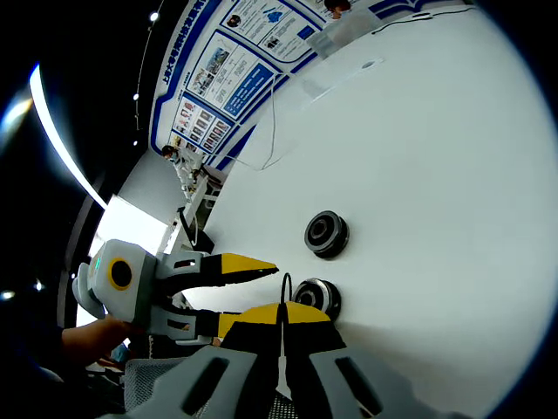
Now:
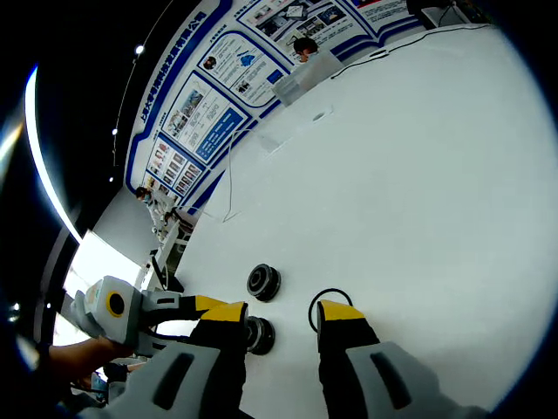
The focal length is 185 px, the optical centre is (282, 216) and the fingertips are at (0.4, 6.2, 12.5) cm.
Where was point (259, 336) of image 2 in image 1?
[326, 306]
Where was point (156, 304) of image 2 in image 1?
[173, 269]
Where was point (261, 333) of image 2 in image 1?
[329, 299]
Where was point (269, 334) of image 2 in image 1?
[337, 301]
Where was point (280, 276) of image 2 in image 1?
[348, 227]
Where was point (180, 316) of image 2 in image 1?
[203, 282]
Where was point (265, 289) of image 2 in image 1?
[333, 243]
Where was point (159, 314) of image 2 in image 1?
[176, 281]
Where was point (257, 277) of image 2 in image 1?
[321, 227]
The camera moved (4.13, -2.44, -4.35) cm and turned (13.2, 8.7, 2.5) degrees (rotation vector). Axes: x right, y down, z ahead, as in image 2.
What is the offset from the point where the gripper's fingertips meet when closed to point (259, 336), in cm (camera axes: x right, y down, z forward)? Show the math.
Same point in image 1: (326, 306)
Lens distortion: too large to triangulate
Estimated depth ~ 15.3 cm
Right of the camera ~ -2.3 cm
Down from the camera ~ 11.9 cm
Offset = (right, down, depth) - fingertips = (-2.3, 11.9, 15.3) - (0.4, 6.2, 12.5) = (-2.7, 5.7, 2.8) cm
Would closing now pinch that exact spot? no
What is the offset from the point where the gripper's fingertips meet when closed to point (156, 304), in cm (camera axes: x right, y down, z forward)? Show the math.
Same point in image 1: (173, 269)
Lens distortion: too large to triangulate
Estimated depth ~ 16.2 cm
Right of the camera ~ -14.9 cm
Down from the camera ~ 10.4 cm
Offset = (right, down, depth) - fingertips = (-14.9, 10.4, 16.2) - (0.4, 6.2, 12.5) = (-15.3, 4.2, 3.7) cm
Would closing now pinch that exact spot? no
